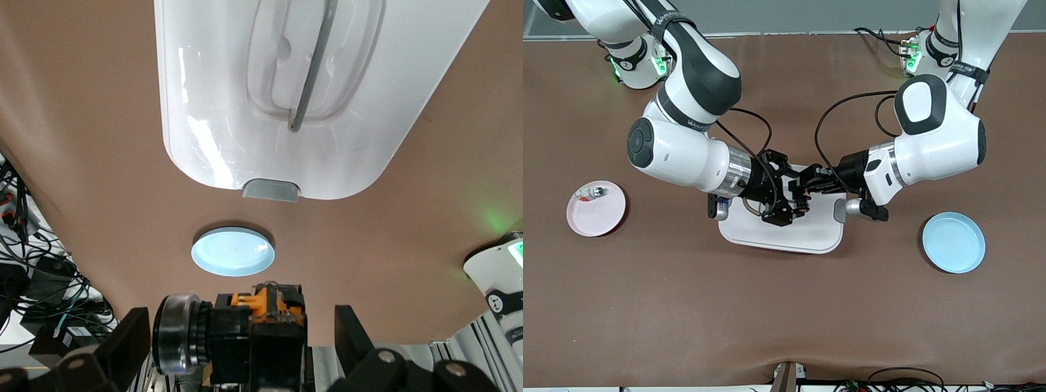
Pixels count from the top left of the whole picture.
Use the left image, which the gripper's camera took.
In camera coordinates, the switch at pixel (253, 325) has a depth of 13.8cm.
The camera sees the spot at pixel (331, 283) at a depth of 84.6cm.
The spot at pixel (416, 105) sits 28.0cm from the camera.
